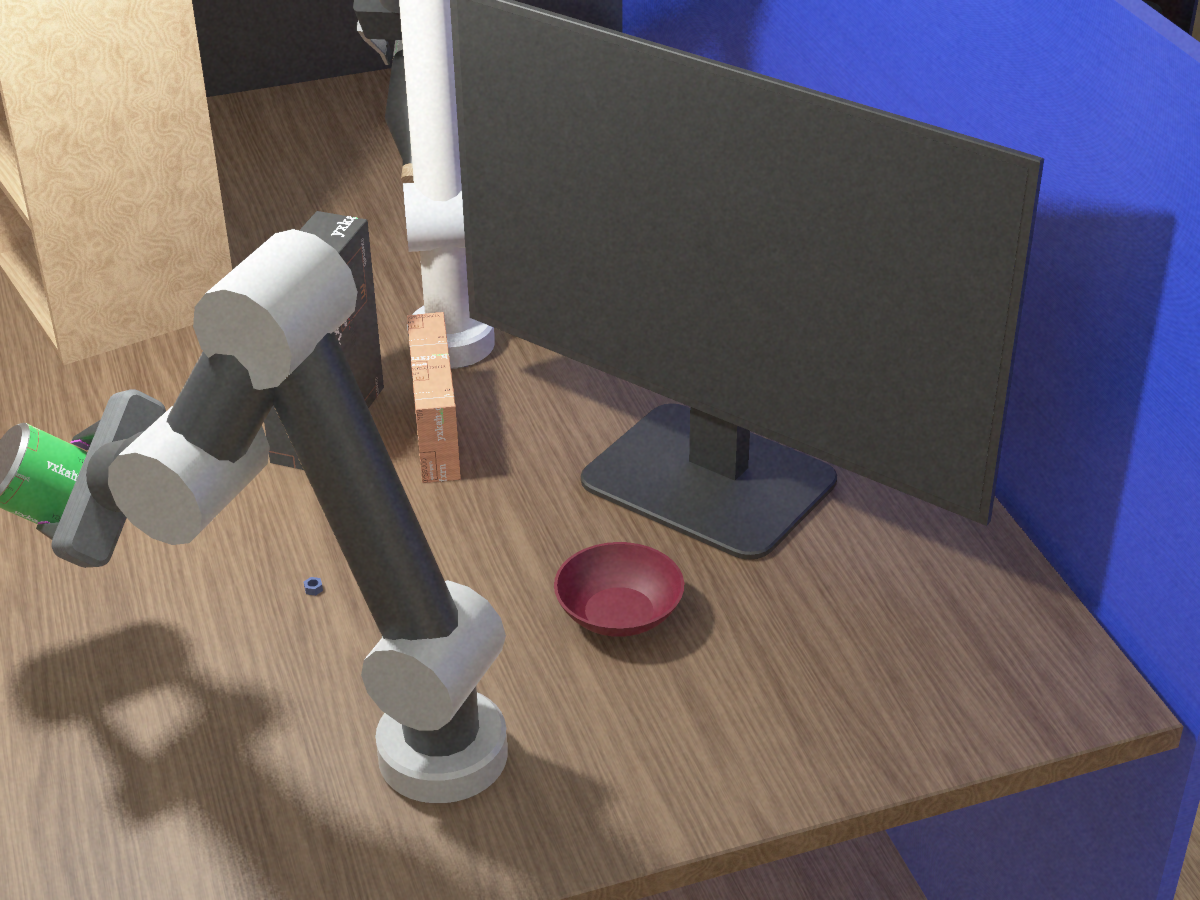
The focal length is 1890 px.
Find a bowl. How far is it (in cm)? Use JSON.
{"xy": [619, 588], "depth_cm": 177.2}
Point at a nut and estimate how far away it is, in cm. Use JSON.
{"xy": [314, 583], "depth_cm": 178.3}
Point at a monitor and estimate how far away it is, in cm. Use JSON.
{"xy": [742, 270], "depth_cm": 172.8}
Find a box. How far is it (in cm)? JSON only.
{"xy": [433, 398], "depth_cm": 186.5}
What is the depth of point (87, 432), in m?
1.61
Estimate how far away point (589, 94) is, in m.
1.73
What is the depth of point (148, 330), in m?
2.12
